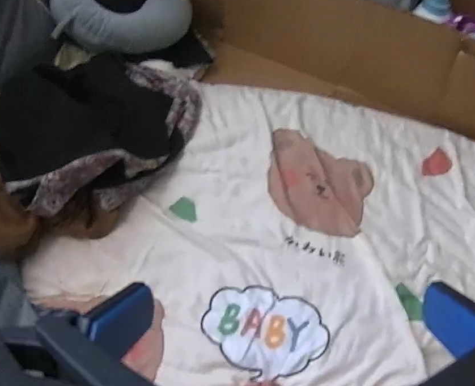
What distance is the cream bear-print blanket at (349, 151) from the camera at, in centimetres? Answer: 72.8
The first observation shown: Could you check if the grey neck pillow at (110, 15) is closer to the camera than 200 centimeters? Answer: Yes
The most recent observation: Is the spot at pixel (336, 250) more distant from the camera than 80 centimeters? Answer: No
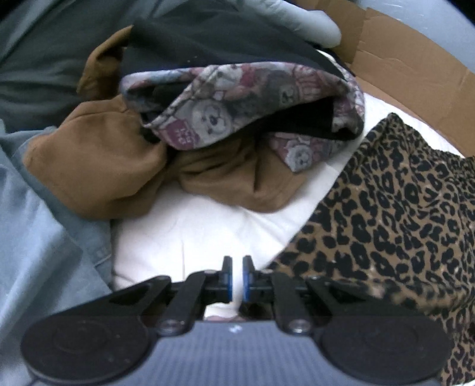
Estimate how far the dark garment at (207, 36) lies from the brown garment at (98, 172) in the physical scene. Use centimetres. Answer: 14.1
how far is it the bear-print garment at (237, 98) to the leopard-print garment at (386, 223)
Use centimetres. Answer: 19.0
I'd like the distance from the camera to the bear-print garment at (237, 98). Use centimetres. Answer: 14.2
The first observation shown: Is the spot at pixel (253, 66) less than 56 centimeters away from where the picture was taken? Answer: No
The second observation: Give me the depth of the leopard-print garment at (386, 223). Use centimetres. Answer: 19.7
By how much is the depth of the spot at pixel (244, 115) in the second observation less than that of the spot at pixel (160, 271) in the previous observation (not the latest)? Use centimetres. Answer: 46.1
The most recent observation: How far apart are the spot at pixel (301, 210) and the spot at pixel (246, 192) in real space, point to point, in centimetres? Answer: 6.0
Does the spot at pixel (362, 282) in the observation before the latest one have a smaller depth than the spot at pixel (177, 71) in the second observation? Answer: No
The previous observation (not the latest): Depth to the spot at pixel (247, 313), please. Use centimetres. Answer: 58.4
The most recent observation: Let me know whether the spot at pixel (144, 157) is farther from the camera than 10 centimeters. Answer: Yes
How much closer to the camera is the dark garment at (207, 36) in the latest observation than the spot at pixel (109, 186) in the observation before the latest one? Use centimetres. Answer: 48.6
